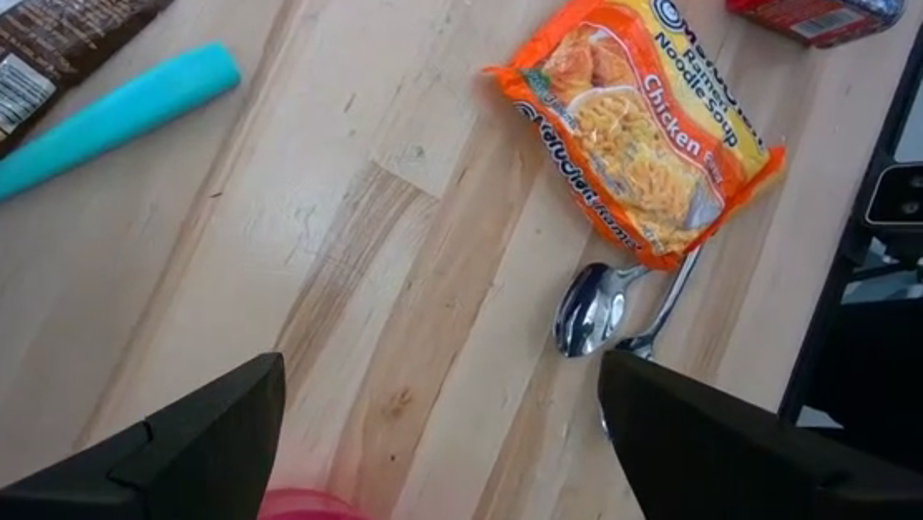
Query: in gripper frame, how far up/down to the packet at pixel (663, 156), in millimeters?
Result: Move 23 millimeters up.
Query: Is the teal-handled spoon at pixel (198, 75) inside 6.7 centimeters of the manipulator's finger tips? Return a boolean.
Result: false
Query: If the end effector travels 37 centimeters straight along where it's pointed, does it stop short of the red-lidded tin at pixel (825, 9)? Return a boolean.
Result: false
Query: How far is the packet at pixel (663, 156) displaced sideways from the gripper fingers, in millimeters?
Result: Probably 117 millimeters right.
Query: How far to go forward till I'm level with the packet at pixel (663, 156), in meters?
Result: 0.165 meters along the approach axis.
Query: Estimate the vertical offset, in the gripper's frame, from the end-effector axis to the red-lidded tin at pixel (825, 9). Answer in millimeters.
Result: Move 95 millimeters up.
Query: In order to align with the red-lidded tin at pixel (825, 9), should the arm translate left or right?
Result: Right.
